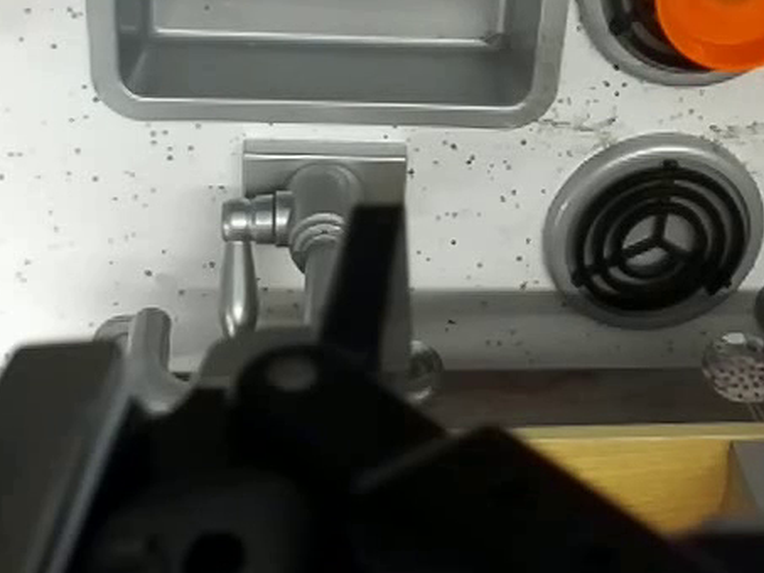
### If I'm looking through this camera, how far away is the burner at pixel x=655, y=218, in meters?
Looks like 0.728 meters.

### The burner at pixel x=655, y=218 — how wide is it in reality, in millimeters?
My estimate is 129 millimeters.

